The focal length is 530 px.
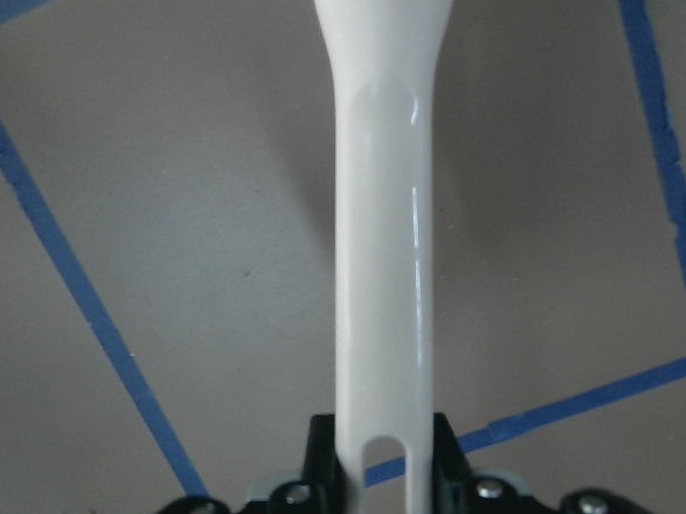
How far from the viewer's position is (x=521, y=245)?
0.718ft

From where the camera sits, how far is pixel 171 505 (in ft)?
0.351

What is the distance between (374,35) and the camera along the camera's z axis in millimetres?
121

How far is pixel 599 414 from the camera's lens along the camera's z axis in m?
0.242

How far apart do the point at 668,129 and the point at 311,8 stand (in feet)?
0.473

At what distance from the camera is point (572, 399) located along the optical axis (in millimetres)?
240

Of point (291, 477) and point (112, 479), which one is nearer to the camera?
point (291, 477)

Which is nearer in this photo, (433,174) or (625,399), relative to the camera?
(433,174)

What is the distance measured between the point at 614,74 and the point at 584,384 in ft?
0.430

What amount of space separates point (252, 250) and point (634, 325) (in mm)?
166

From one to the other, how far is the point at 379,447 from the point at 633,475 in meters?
0.121

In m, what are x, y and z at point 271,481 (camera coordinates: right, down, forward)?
(-0.033, 0.104, 0.250)

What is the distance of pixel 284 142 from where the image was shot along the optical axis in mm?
206

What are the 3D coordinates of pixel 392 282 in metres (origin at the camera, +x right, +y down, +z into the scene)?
(0.011, 0.006, 0.124)

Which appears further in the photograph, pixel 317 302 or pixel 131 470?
pixel 131 470

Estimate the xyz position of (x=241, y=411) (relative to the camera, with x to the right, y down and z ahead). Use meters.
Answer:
(-0.045, 0.069, 0.240)

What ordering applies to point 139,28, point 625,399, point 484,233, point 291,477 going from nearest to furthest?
point 291,477 < point 139,28 < point 484,233 < point 625,399

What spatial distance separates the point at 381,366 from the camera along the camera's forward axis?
125 mm

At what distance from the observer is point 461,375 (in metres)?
0.236

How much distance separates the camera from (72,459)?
0.246 metres

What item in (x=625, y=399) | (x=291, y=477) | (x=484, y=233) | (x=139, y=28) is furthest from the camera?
(x=625, y=399)

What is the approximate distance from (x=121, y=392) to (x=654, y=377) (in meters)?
0.236

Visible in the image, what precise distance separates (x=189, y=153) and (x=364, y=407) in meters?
0.128
